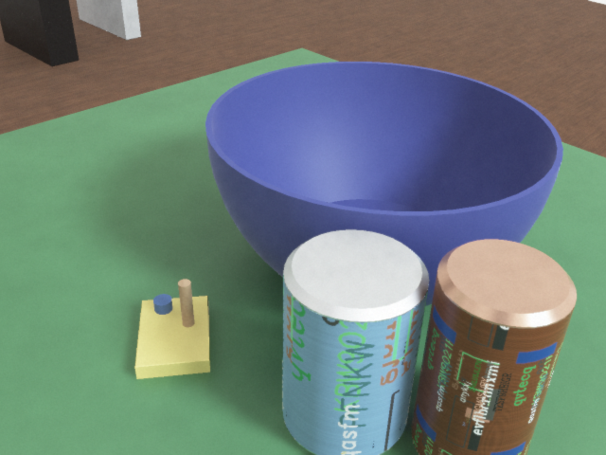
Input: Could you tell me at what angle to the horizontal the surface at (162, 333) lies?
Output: 0°
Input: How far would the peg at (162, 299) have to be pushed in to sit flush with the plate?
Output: 0.3 in
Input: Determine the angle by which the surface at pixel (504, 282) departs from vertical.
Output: 90°
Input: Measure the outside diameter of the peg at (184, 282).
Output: 0.3 in
